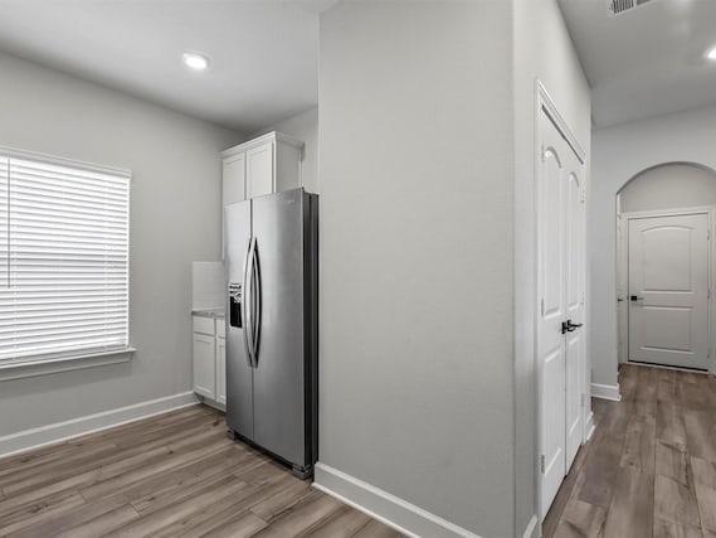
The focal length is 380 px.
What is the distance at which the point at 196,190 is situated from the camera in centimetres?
386

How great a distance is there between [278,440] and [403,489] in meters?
0.96

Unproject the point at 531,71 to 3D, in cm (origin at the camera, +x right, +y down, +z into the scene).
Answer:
(80, -91, 181)

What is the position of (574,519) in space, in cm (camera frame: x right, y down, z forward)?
(112, 130, 204)

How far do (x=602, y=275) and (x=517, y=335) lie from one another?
3.19m

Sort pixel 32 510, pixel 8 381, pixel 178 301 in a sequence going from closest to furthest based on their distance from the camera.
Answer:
pixel 32 510
pixel 8 381
pixel 178 301

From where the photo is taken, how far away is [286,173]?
11.9 feet

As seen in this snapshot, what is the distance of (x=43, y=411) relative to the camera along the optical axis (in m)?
2.84

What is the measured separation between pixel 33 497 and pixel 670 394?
5.54 m

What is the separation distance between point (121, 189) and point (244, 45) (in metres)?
1.67

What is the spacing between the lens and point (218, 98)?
3451mm

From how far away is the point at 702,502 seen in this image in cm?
221

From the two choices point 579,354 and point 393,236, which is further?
point 579,354

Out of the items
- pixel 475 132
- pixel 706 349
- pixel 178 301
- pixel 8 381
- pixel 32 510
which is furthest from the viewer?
pixel 706 349

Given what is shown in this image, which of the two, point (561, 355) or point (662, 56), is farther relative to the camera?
point (662, 56)

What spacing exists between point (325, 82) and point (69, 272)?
98.4 inches

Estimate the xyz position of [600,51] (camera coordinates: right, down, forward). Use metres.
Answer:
(1.71, -1.53, 2.77)

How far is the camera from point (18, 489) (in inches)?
88.4

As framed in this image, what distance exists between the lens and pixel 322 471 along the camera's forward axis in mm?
2291

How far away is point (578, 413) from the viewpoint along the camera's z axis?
9.19ft

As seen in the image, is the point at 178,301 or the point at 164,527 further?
the point at 178,301

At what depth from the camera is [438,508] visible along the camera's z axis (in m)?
1.80

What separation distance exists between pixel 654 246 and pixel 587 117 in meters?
3.27
